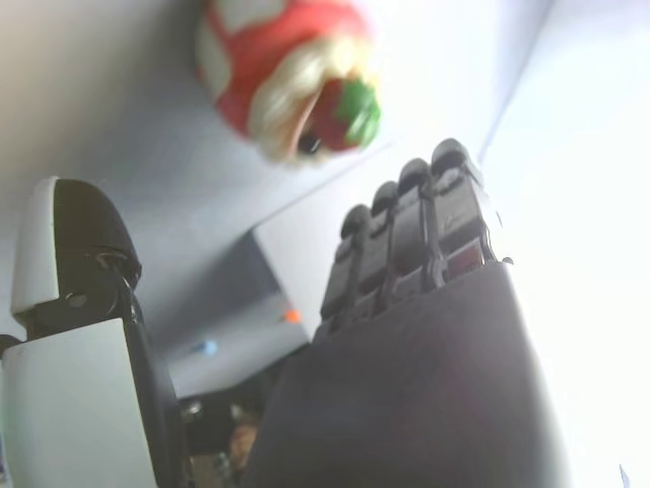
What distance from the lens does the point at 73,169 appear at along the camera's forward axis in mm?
140

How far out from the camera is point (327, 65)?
104 mm

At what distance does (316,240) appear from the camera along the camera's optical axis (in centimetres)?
24.4

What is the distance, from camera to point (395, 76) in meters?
0.199

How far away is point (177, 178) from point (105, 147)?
1.50 inches

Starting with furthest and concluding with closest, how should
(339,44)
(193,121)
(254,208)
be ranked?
(254,208) → (193,121) → (339,44)

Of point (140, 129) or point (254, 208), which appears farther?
point (254, 208)

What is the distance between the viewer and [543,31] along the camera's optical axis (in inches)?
9.49

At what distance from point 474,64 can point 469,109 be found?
2.03 inches

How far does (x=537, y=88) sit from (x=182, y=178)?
0.917 feet

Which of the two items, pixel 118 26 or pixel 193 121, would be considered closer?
pixel 118 26

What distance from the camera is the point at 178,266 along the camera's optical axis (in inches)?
9.69

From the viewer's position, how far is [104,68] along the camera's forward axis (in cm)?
11.5

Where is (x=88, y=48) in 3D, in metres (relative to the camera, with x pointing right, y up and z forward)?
(-0.085, 0.070, 0.108)

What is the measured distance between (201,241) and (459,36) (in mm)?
211

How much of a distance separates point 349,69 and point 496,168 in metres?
0.319

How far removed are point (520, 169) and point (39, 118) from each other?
0.376 metres

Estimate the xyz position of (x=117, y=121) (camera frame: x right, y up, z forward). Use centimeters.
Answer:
(-9.3, 5.6, 13.3)

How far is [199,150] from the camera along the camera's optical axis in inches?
6.58

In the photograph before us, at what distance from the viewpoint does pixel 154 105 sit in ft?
0.445

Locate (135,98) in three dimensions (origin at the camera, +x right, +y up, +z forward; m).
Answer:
(-0.083, 0.063, 0.129)

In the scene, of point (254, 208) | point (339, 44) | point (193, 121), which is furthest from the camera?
point (254, 208)

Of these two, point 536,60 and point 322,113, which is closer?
point 322,113
